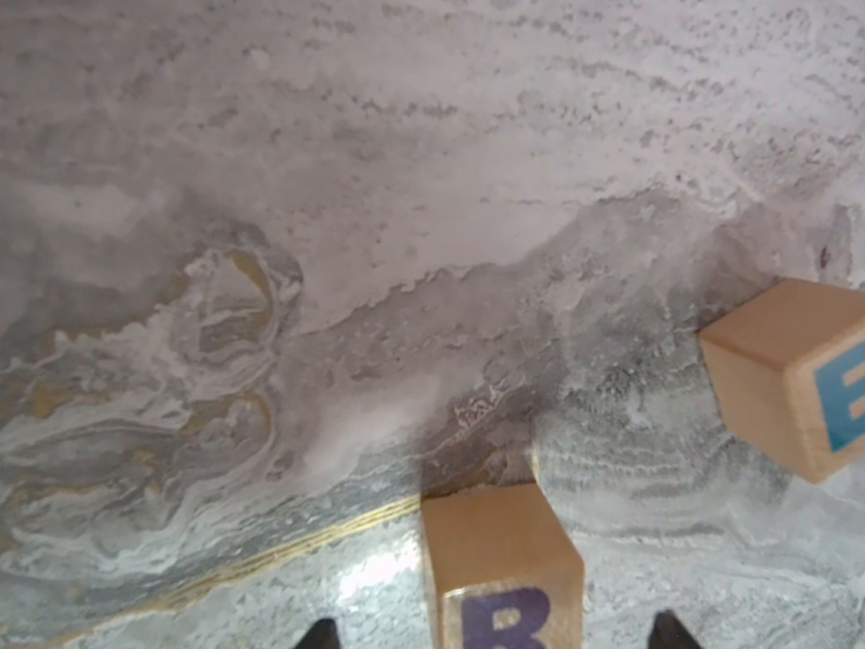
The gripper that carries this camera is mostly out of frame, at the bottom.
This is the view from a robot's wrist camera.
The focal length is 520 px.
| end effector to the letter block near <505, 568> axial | 1 cm. |
